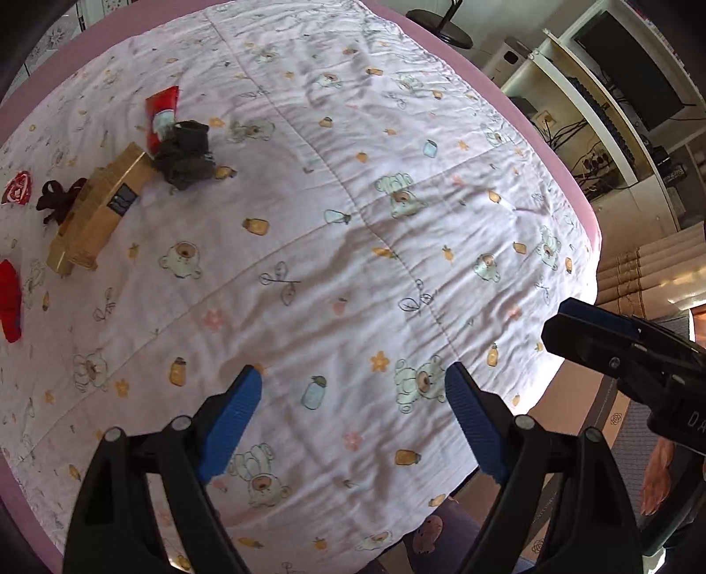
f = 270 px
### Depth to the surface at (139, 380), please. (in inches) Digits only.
6.8

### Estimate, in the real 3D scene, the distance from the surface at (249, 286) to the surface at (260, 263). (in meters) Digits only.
0.022

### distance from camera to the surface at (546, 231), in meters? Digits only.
0.299

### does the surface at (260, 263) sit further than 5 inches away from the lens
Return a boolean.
True

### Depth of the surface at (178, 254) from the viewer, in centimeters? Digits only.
20.0

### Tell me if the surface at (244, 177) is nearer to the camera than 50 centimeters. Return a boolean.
True

